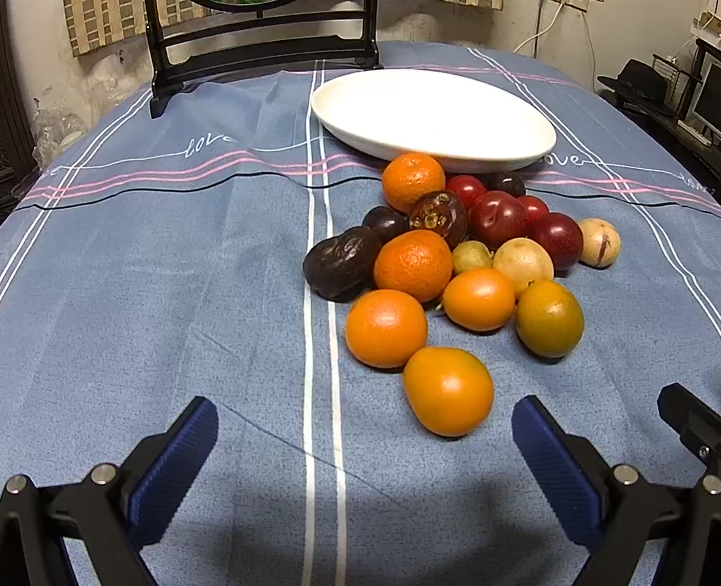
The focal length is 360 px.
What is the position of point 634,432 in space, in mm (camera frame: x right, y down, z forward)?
(146, 74, 140)

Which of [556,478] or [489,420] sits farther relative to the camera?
[489,420]

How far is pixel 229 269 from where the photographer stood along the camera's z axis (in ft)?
0.717

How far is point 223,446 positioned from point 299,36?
1.219m

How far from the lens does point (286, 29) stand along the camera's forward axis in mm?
918

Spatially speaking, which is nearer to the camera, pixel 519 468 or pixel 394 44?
pixel 519 468

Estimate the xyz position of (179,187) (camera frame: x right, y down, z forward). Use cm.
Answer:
(-16.1, -9.4, 28.2)

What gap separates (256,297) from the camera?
0.204 metres

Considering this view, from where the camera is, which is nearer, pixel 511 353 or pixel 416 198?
pixel 511 353

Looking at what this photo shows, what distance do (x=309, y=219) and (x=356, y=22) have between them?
3.488 feet

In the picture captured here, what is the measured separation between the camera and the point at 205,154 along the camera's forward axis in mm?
307

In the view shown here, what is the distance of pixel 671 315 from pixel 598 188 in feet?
0.503

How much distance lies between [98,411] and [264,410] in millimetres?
100

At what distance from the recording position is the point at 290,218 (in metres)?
0.249

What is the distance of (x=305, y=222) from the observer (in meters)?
0.246

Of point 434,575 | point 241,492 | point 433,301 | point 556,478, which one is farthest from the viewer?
point 433,301

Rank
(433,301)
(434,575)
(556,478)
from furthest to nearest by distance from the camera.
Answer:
(433,301), (434,575), (556,478)

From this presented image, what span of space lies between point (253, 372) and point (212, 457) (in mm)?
48

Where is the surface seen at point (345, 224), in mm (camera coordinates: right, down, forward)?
(-11, -49, 253)

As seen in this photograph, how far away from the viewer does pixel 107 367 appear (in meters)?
0.170

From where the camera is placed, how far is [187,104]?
1.405 ft

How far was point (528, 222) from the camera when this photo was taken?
21.8 centimetres

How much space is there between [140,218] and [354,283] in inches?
7.81
